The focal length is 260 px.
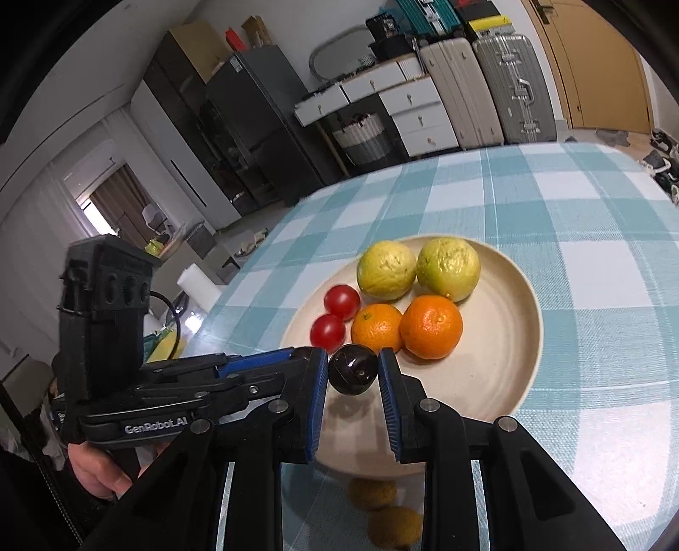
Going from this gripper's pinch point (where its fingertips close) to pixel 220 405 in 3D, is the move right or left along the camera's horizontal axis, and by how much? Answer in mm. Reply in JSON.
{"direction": "left", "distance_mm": 64}

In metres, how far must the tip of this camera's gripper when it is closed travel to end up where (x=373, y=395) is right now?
0.054

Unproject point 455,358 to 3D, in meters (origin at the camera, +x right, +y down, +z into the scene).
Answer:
(0.068, 0.043, 0.158)

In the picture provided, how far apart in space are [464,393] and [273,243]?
0.430m

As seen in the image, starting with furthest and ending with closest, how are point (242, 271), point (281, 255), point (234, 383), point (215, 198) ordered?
point (215, 198) → point (242, 271) → point (281, 255) → point (234, 383)

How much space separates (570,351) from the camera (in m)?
0.119

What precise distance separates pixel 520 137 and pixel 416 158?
2.336 feet

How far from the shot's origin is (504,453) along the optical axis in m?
0.052

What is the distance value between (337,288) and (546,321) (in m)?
0.168

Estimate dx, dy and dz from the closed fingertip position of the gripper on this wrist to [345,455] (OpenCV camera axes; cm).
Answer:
(-0.5, 6.2, 0.7)

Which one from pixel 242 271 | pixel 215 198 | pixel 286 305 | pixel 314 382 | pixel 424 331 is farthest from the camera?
pixel 215 198

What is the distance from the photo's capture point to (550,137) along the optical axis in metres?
0.938

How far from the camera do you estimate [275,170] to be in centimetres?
193.5

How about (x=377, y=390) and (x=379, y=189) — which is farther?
(x=379, y=189)

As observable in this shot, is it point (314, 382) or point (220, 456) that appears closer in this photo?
point (220, 456)

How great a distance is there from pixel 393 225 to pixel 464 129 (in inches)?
54.30

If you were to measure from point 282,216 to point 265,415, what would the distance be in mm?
2250

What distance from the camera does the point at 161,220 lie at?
3.030 m

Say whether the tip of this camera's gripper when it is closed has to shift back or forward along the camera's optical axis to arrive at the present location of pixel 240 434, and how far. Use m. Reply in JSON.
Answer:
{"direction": "back", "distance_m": 0.061}

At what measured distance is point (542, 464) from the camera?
0.146 ft

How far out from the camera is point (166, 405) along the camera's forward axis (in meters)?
0.085

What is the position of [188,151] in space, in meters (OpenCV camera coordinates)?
(-1.772, -1.545, 2.095)

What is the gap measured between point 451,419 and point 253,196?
2781 mm

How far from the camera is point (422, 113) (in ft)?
4.038

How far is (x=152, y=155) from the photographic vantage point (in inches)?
85.42

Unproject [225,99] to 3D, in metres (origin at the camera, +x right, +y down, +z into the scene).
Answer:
(-1.011, -1.551, 1.460)

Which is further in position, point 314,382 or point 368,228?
point 368,228
